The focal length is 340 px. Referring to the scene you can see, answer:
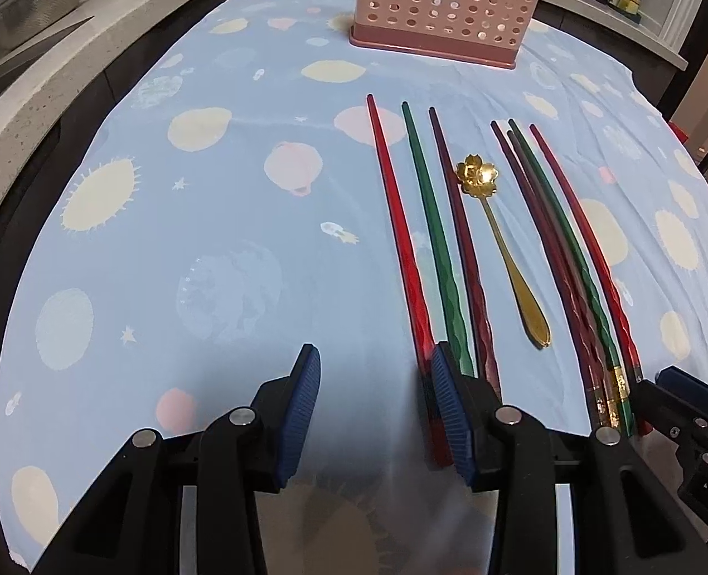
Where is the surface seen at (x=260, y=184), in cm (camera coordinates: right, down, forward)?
(-5.3, -5.7, 18.2)

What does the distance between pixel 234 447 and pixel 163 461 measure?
21 millimetres

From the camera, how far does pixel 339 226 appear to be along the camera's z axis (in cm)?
17.1

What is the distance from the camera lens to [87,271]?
15.2cm

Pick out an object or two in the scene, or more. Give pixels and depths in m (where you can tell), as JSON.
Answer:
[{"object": "steel bowl", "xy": [38, 5]}, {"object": "pink perforated basket", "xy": [440, 5], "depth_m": 0.233}, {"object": "white counter", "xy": [48, 77]}, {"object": "gold flower spoon", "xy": [502, 245], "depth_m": 0.172}]

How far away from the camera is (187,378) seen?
0.132m

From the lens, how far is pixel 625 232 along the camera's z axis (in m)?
0.185

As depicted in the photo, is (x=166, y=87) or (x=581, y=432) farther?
(x=166, y=87)

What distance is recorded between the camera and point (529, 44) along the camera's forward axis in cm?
34.2

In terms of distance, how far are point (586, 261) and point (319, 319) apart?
0.517ft

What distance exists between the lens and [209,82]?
0.235m

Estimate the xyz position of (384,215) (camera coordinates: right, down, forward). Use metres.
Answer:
(0.016, -0.037, 0.176)

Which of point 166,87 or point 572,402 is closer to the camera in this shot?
point 572,402

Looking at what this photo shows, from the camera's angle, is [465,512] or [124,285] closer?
[465,512]

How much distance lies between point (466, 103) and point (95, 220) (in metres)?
0.284

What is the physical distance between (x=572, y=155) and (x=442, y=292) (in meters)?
0.181

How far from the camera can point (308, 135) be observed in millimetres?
204

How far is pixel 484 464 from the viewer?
2.60 inches
